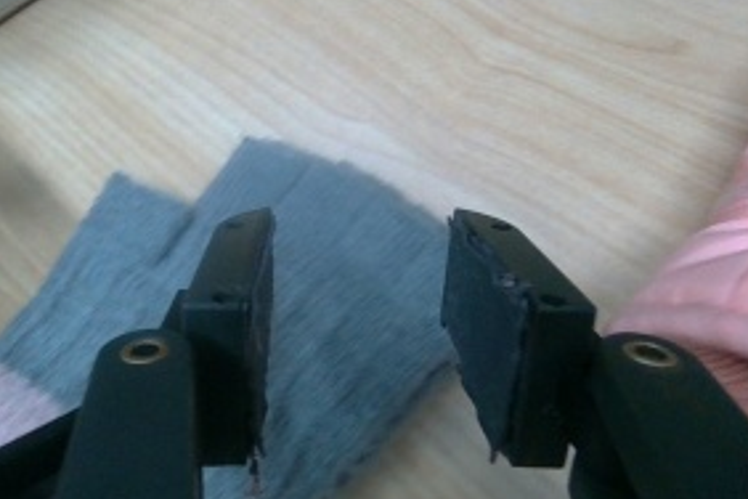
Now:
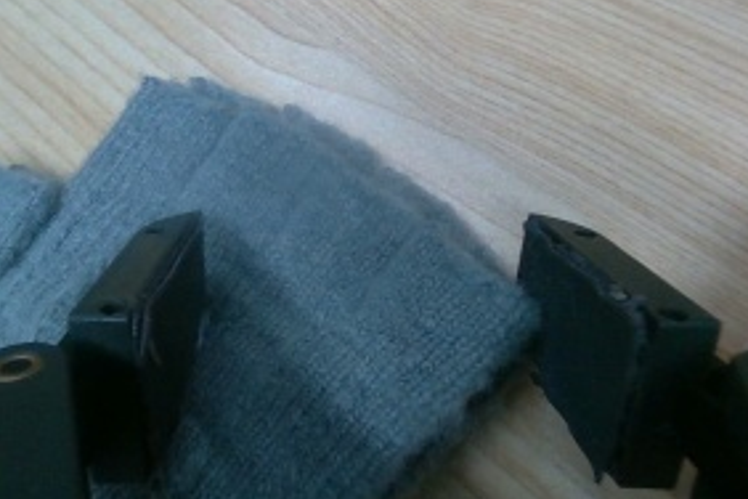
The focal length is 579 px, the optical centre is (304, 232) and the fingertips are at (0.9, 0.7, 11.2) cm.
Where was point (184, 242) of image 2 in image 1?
[265, 236]
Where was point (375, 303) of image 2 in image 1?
[403, 283]
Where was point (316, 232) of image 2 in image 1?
[371, 236]
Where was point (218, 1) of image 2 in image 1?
[287, 88]
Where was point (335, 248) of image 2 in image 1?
[384, 245]
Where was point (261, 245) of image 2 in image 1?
[333, 242]
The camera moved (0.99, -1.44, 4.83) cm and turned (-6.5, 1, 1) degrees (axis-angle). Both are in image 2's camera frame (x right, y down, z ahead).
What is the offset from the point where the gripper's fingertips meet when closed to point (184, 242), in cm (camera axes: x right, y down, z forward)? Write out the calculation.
Match in image 1: (265, 236)
Lens distortion: small
Without the rotation = (265, 236) rotated by (6.5, -1, -1) degrees = (254, 171)
Parallax in y = 171 - 242 = -71 px
Pixels from centre = 171 - 232 = -61 px
Depth = (focal length * move down - pixels from centre * move ahead) / parallax = (579 * (-1.44) - (-61) * 4.83) / (-71) = (-833.76 - (-294.63)) / (-71) = -539.13 / (-71) = 7.6 cm
Right of the camera = (x - centre x) * depth / focal length = (184 - 304) * 7.6 / 579 = -1.6 cm
Down from the camera = (y - centre y) * depth / focal length = (242 - 232) * 7.6 / 579 = 0.1 cm
Offset = (right, down, depth) - fingertips = (-1.6, 0.1, 7.6) - (0.9, 0.7, 11.2) = (-2.5, -0.6, -3.6) cm
Between the fingers? maybe
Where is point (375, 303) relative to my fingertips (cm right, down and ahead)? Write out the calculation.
Match in image 1: (403, 283)
Lens distortion: small
Without the rotation = (403, 283) rotated by (6.5, -1, -1) degrees = (393, 215)
Parallax in y = 215 - 303 = -88 px
Pixels from centre = 215 - 232 = -17 px
Depth = (focal length * move down - pixels from centre * move ahead) / parallax = (579 * (-1.44) - (-17) * 4.83) / (-88) = (-833.76 - (-82.11)) / (-88) = -751.65 / (-88) = 8.5 cm
Right of the camera = (x - centre x) * depth / focal length = (375 - 304) * 8.5 / 579 = 1.0 cm
Down from the camera = (y - centre y) * depth / focal length = (303 - 232) * 8.5 / 579 = 1.0 cm
Offset = (right, down, depth) - fingertips = (1.0, 1.0, 8.5) - (0.9, 0.7, 11.2) = (0.1, 0.3, -2.7) cm
Between the fingers? maybe
